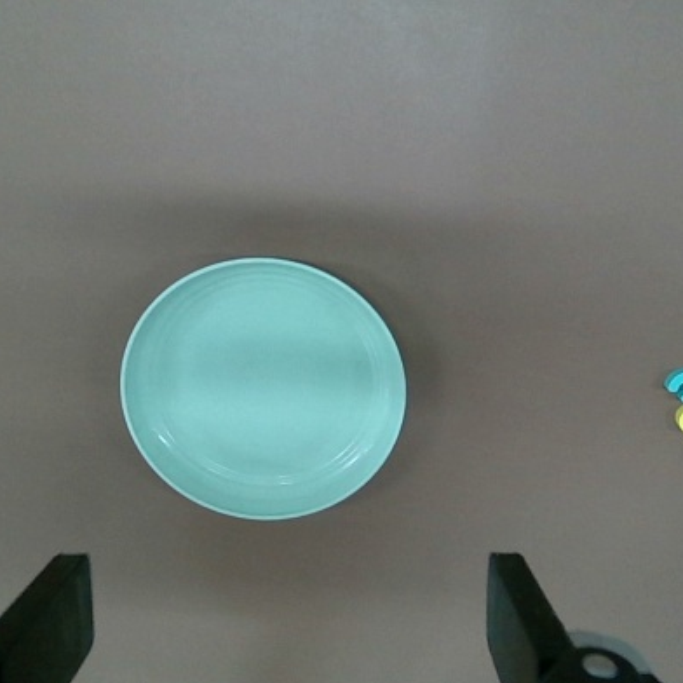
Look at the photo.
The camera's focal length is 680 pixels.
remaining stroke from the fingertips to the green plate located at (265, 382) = 32.2 centimetres
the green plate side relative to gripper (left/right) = left
